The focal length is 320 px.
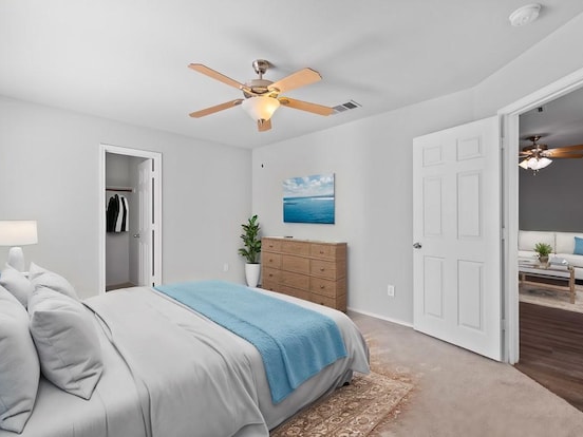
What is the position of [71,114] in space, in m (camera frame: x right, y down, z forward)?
(-2.64, -1.24, 3.82)

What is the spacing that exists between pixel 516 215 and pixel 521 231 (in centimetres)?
526

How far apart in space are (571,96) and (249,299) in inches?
154

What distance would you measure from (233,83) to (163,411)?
1.98 meters

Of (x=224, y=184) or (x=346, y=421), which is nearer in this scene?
(x=346, y=421)

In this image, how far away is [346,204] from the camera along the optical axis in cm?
438

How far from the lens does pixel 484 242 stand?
293 centimetres

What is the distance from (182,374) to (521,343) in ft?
10.7

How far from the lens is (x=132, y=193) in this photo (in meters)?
5.56

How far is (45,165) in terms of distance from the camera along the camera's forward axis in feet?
12.0

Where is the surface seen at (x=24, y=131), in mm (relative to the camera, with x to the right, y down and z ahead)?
(-2944, -962, 3515)

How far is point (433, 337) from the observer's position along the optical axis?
131 inches

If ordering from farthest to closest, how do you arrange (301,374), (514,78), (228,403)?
(514,78), (301,374), (228,403)

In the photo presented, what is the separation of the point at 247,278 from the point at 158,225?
5.75 ft

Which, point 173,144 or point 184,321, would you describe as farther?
point 173,144

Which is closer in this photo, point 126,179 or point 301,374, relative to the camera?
point 301,374

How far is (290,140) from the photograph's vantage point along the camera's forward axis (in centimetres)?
515

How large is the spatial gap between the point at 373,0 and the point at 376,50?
0.59 meters

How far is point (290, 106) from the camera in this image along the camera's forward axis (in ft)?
8.72

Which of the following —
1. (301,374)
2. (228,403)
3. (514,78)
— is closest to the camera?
(228,403)

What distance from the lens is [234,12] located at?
78.8 inches

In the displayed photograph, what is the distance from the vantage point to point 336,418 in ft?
6.47

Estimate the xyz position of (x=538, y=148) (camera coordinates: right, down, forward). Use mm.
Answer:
(3913, -1118, 5209)
